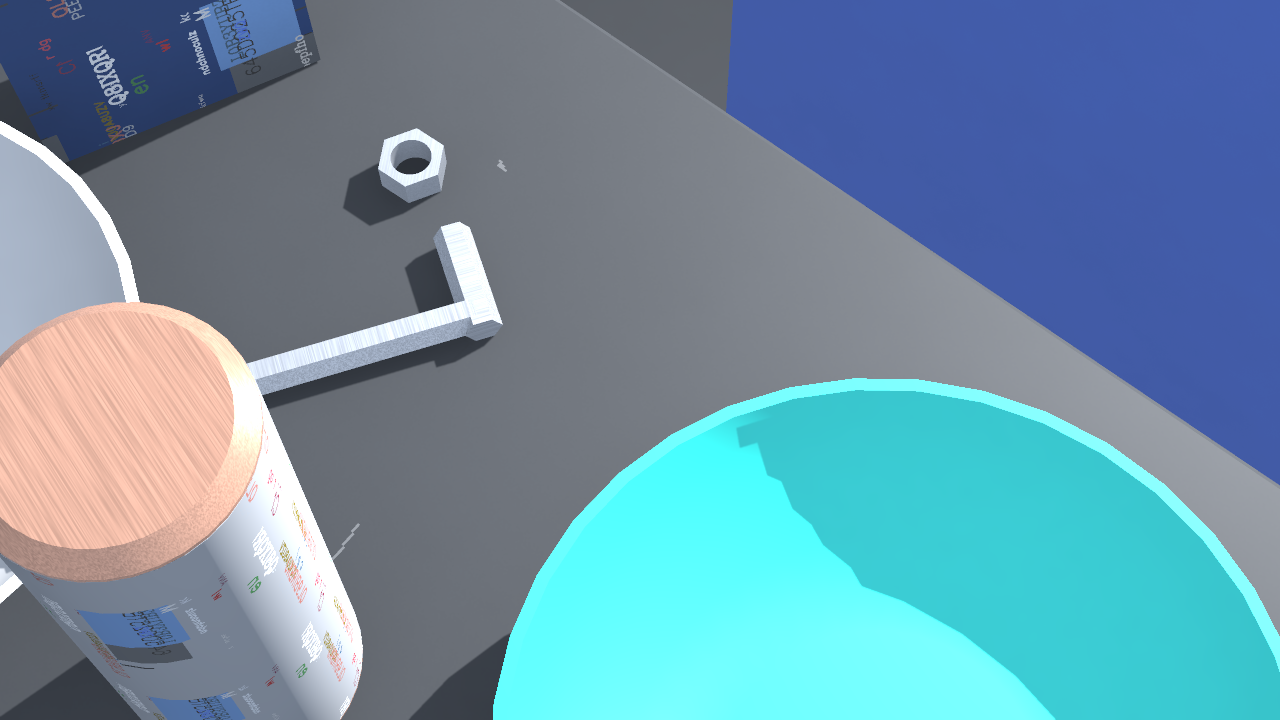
1. Between the hex key seen at 402,333 and the can seen at 169,520, what's closest to the camera?
The can
2. How wide is the nut seen at 407,150, for grasping purposes? No need to be exact.
2 centimetres
